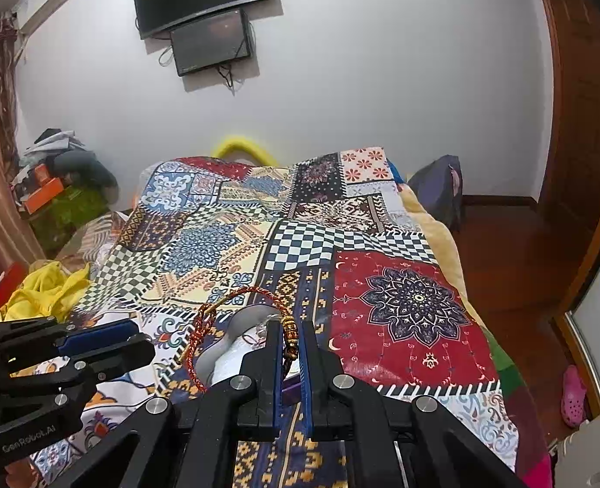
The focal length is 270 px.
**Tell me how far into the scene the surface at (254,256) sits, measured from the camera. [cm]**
36 centimetres

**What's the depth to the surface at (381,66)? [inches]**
43 inches

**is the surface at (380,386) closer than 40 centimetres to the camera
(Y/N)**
Y

